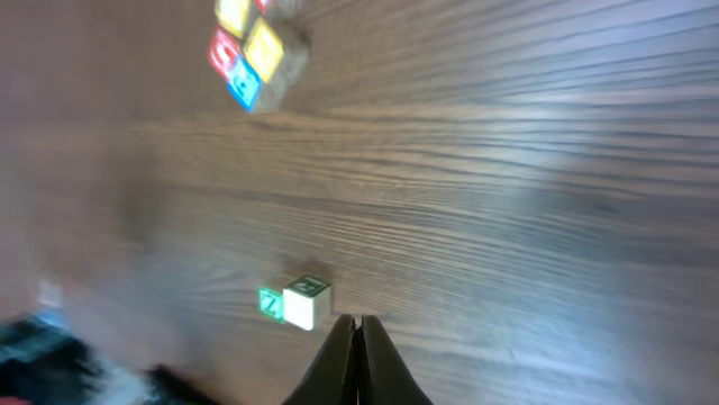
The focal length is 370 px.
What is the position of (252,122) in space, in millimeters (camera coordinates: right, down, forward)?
(-97, -74, 339)

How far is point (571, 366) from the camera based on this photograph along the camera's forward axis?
227 millimetres

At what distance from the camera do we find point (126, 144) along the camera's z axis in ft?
1.581

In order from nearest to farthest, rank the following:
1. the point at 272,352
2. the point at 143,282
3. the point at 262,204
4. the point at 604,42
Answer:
the point at 604,42
the point at 262,204
the point at 272,352
the point at 143,282

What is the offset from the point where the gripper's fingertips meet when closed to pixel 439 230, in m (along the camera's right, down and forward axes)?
(0.059, -0.014, 0.162)

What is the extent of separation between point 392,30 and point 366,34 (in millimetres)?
20

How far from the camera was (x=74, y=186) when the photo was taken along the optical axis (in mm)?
612

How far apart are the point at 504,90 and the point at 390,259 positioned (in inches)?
5.72

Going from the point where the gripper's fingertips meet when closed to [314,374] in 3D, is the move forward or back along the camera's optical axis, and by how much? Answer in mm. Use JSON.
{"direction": "back", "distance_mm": 32}

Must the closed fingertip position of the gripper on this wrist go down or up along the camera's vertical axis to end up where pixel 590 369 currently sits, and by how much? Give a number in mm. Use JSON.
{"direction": "down", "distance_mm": 68}

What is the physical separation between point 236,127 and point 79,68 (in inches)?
13.35

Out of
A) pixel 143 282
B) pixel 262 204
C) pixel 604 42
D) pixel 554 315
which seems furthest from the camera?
pixel 143 282

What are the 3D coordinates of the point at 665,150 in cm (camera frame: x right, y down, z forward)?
(15.4, -2.5, 18.0)

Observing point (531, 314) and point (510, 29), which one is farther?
point (531, 314)

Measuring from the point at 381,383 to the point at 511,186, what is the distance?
0.630 feet

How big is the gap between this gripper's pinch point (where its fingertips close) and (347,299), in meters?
0.231

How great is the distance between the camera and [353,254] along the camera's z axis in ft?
1.004

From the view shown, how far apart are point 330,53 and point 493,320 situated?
0.226 meters

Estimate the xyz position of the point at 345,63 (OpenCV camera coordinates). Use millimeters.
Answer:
(-8, -102, 271)

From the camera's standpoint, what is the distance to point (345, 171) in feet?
0.958

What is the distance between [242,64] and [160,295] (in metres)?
0.388

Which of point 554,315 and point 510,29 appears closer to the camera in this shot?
point 510,29

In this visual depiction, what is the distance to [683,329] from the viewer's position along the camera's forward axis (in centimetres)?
19.1

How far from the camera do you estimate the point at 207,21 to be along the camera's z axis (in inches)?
13.60

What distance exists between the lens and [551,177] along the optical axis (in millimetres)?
211

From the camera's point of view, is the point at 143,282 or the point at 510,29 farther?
the point at 143,282

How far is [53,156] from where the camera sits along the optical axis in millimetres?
636
